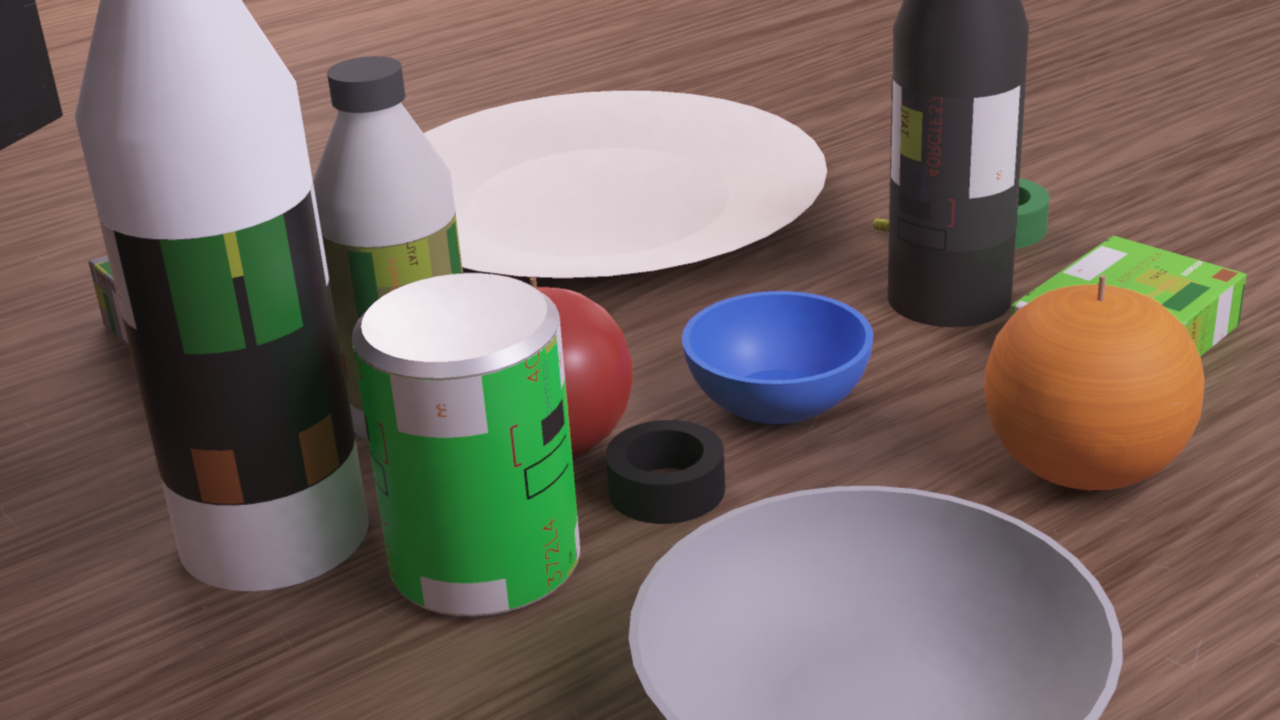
> Estimate the camera's range to point (690,593). (in m)
0.579 m.
> If you measured straight from the bowl seen at (777,352) to the can seen at (469,442) with a ruler, what would you get, in m?
0.223 m.
> What distance is there between point (135,649) and point (690,593), in m?
0.208 m.
